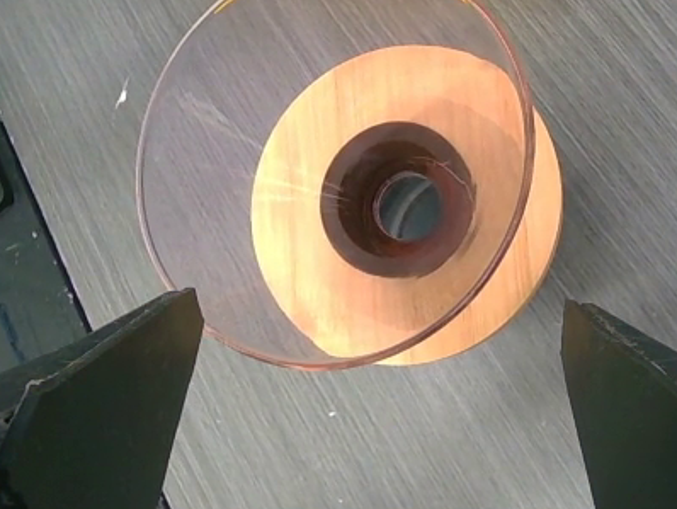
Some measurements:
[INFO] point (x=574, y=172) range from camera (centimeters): 35.8
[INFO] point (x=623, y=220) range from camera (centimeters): 34.6
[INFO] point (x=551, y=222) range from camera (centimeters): 22.3
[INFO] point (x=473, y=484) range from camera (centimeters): 36.4
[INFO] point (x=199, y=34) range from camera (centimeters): 19.8
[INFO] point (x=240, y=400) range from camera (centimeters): 42.4
